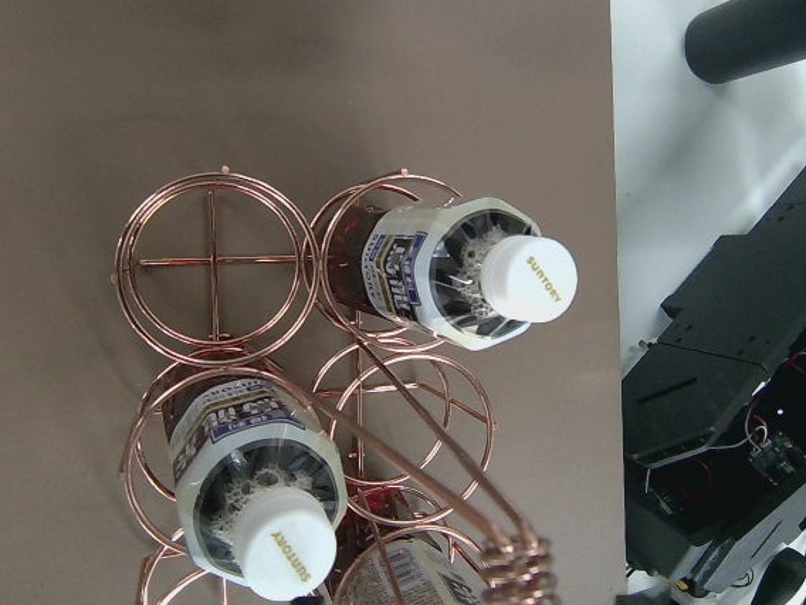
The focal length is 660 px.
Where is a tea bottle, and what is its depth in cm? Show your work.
Location: (451, 271)
Edges: (431, 331), (476, 199)
Size in the image = sqrt((476 - 431)**2 + (331 - 199)**2) = 139 px
Real size ~ 5.6 cm
Distance = focal length * real size / size in the image = 660 * 5.6 / 139 = 26.6 cm
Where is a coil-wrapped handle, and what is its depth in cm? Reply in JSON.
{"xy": [515, 570], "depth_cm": 19.9}
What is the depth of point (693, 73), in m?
0.634
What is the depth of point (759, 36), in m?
0.557
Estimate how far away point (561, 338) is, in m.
0.481
